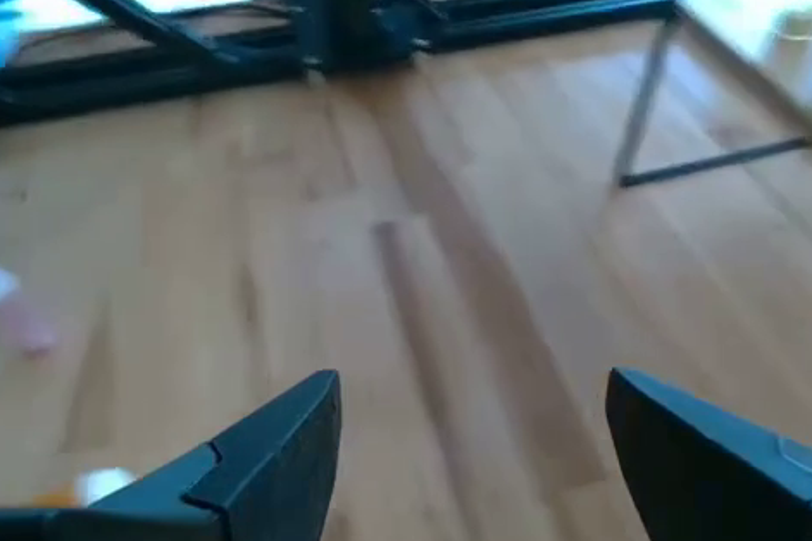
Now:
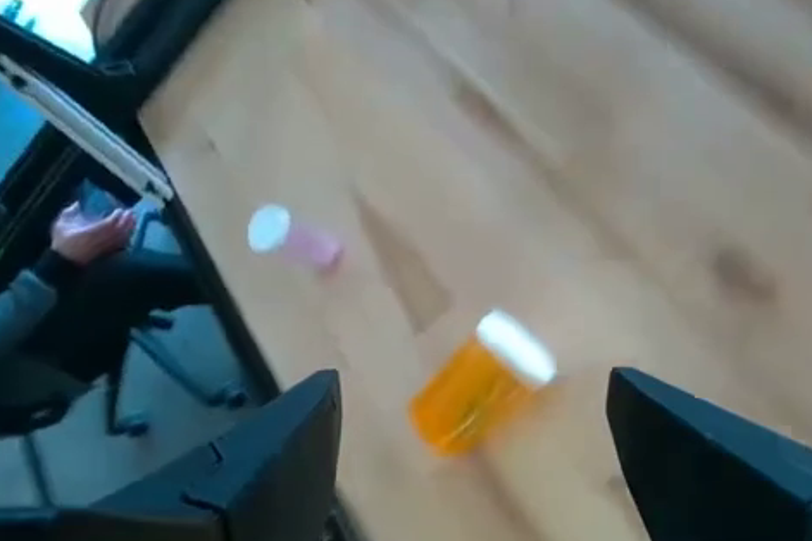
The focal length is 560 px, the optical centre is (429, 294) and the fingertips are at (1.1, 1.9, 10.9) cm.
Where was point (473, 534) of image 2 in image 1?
out of view
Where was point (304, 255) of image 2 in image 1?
[14, 329]
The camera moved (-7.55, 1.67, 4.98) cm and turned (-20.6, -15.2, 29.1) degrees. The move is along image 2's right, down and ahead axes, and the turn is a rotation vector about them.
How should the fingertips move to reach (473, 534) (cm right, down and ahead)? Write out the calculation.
In image 1: out of view, so can't triangulate
Estimated depth ~ 30.1 cm
Right of the camera = (x - centre x) * depth / focal length = (473 - 429) * 30.1 / 560 = 2.4 cm
Down from the camera = (y - centre y) * depth / focal length = (534 - 294) * 30.1 / 560 = 12.9 cm
Offset = (right, down, depth) - fingertips = (2.4, 12.9, 30.1) - (1.1, 1.9, 10.9) = (1.3, 11.0, 19.2) cm
If I closed now, would that point be between the fingertips? no
